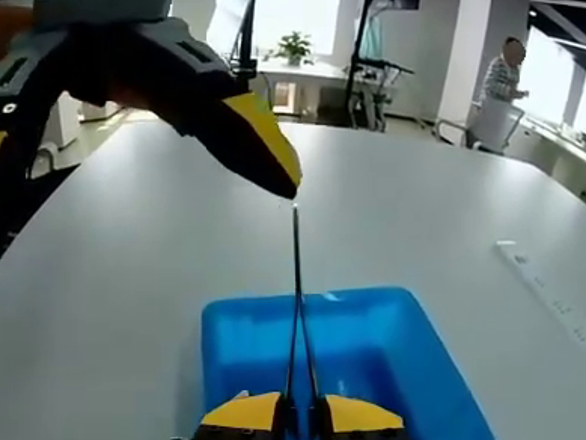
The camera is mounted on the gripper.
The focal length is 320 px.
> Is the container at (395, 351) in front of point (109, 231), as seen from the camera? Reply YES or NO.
YES.
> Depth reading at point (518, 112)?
1.866 metres.
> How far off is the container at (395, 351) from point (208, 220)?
0.222 metres.
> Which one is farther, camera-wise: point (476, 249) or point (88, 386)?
Point (476, 249).
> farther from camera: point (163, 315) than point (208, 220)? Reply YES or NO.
NO.
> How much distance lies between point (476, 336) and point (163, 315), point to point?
0.245 metres.
